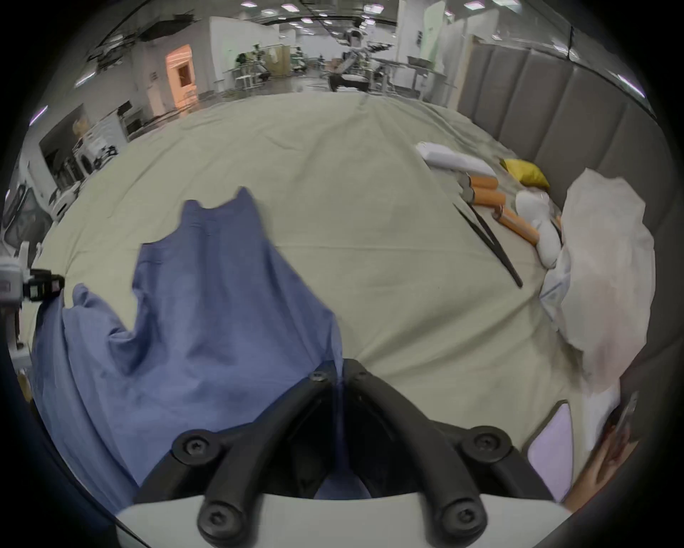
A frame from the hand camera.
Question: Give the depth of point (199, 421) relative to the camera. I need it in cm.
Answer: 8.3 cm.

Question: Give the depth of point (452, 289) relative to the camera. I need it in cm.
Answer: 14.6 cm.

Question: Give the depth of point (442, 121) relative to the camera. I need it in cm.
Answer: 39.0 cm.

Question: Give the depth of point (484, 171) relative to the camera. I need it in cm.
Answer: 24.5 cm.

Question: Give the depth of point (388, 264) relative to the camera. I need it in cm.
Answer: 15.4 cm.

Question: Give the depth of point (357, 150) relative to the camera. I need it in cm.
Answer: 25.0 cm.

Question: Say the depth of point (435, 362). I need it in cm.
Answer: 11.8 cm.

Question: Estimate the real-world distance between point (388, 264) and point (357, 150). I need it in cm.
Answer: 19.3 cm.

